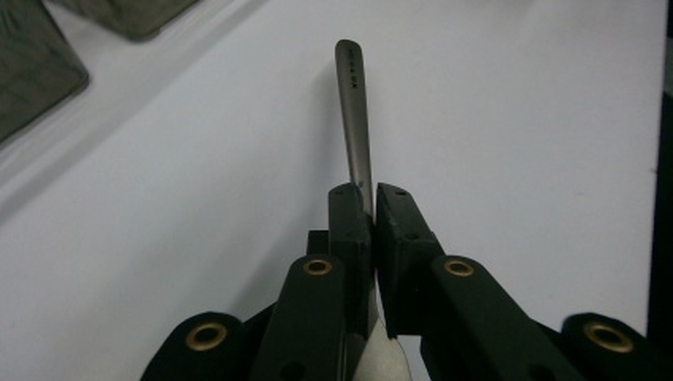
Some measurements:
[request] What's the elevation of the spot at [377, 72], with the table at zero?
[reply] 0.0 centimeters
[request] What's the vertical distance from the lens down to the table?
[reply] 13.2 centimeters
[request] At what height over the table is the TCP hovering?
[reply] 3.0 centimeters
